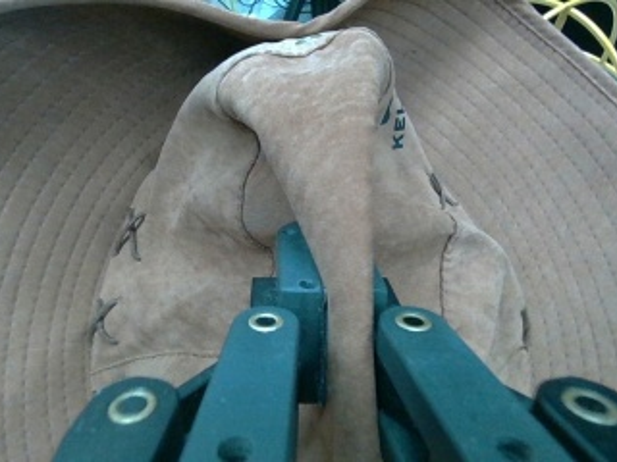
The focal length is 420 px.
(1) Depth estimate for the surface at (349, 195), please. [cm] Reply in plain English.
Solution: That's 8.8 centimetres.
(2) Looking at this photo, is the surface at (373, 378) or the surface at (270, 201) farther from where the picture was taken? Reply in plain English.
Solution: My answer is the surface at (270, 201).
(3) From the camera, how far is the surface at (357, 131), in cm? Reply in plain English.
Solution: 9.1 centimetres, roughly.
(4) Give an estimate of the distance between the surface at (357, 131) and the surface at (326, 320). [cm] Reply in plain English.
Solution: My estimate is 4.0 centimetres.
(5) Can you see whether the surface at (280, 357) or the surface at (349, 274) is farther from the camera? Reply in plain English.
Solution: The surface at (349, 274) is more distant.
